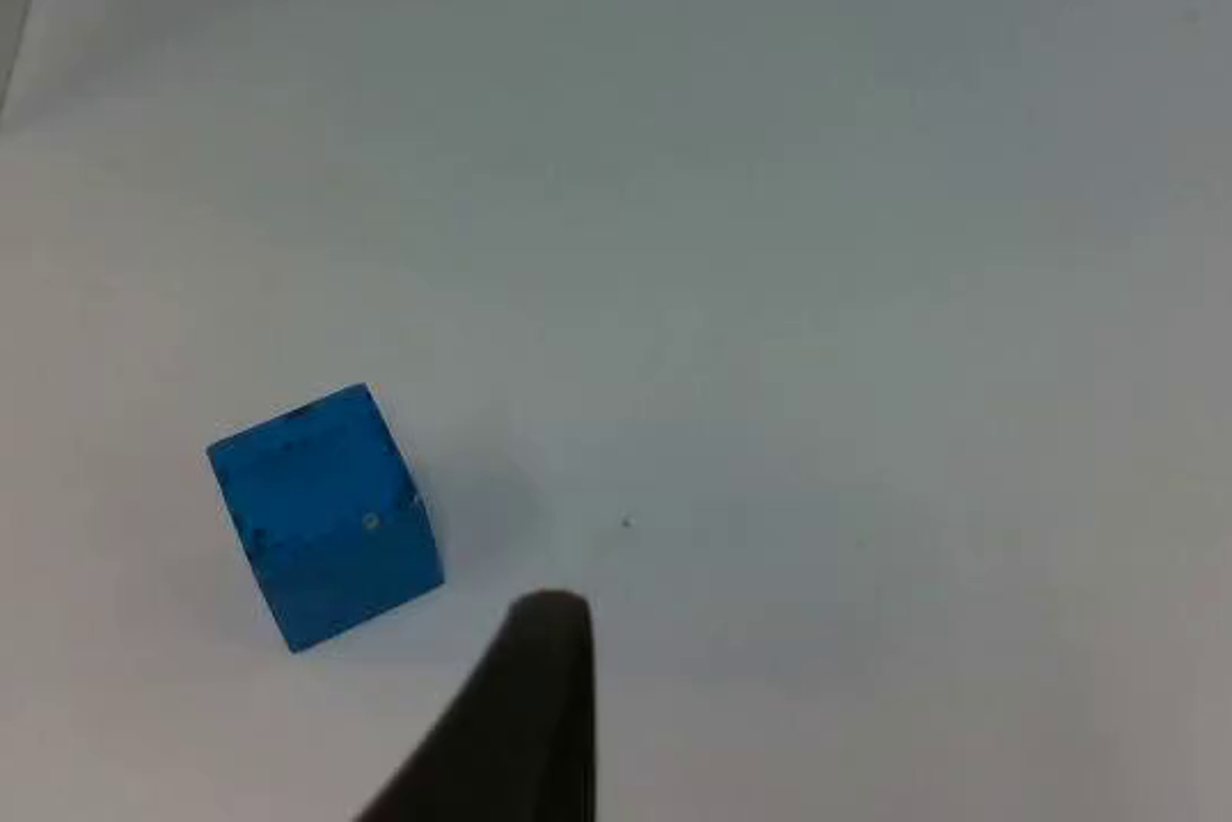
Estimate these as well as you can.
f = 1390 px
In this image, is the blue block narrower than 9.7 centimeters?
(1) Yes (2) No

1

